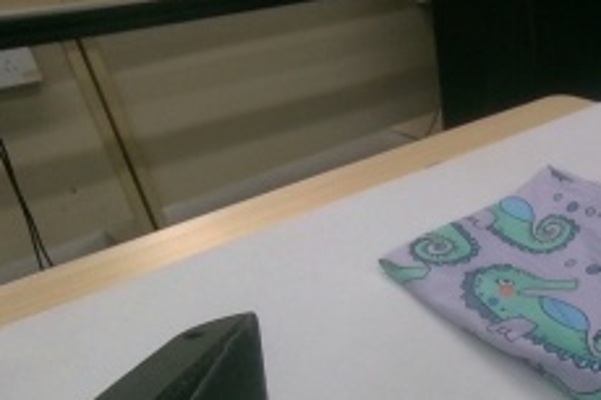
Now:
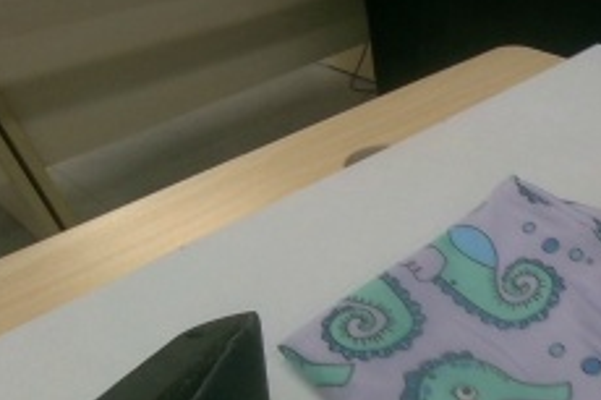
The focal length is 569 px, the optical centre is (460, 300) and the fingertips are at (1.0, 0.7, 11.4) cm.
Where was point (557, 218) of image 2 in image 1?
[579, 190]
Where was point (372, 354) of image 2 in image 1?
[443, 263]
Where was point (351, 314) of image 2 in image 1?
[429, 242]
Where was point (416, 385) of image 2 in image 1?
[472, 278]
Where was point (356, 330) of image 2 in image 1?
[432, 250]
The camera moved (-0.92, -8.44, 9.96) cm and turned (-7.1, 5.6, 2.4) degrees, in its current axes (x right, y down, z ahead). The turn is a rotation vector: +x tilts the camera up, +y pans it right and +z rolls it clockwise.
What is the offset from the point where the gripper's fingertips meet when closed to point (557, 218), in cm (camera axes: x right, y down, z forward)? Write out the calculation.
Same point in image 1: (579, 190)
Lens distortion: small
Without the rotation = (579, 190) rotated by (7.1, -5.6, -2.4) degrees = (519, 113)
Parallax in y = 113 - 218 = -105 px
Pixels from centre = 113 - 300 = -187 px
Depth = (focal length × move down - pixels from centre × move ahead) / parallax = (569 × (-8.44) - (-187) × 9.96) / (-105) = (-4802.36 - (-1862.52)) / (-105) = -2939.84 / (-105) = 28.0 cm
Right of the camera = (x - centre x) × depth / focal length = (557 - 460) × 28.0 / 569 = 4.8 cm
Down from the camera = (y - centre y) × depth / focal length = (218 - 300) × 28.0 / 569 = -4.0 cm
Offset = (right, down, depth) - fingertips = (4.8, -4.0, 28.0) - (1.0, 0.7, 11.4) = (3.8, -4.7, 16.6) cm
Is that point where the fingertips would close? no
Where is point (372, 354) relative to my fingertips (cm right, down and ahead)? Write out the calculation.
Same point in image 1: (443, 263)
Lens distortion: small
Without the rotation = (443, 263) rotated by (7.1, -5.6, -2.4) degrees = (383, 193)
Parallax in y = 193 - 354 = -161 px
Pixels from centre = 193 - 300 = -107 px
Depth = (focal length × move down - pixels from centre × move ahead) / parallax = (569 × (-8.44) - (-107) × 9.96) / (-161) = (-4802.36 - (-1065.72)) / (-161) = -3736.64 / (-161) = 23.2 cm
Right of the camera = (x - centre x) × depth / focal length = (372 - 460) × 23.2 / 569 = -3.6 cm
Down from the camera = (y - centre y) × depth / focal length = (354 - 300) × 23.2 / 569 = 2.2 cm
Offset = (right, down, depth) - fingertips = (-3.6, 2.2, 23.2) - (1.0, 0.7, 11.4) = (-4.6, 1.5, 11.8) cm
Is that point where the fingertips would close? no
